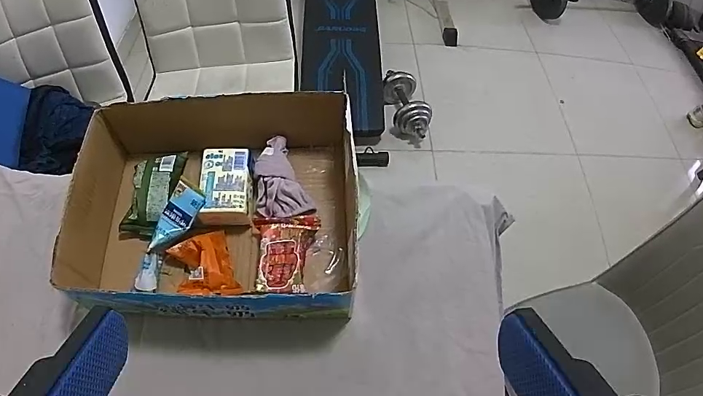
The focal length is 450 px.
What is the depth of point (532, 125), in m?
1.59
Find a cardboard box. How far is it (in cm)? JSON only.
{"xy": [94, 260], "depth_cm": 52.4}
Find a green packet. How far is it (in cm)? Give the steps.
Location: (154, 178)
Endpoints: (127, 233), (166, 155)
Apparent span = √((166 - 127)² + (233 - 155)²) = 87 px
Physical span ≈ 11.6 cm
Distance from the camera = focal length × physical span / apparent span = 450 × 11.6 / 87 = 60.0 cm
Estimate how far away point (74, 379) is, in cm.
8.2
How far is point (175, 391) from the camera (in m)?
0.46
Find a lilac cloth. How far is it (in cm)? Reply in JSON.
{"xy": [280, 195], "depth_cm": 54.3}
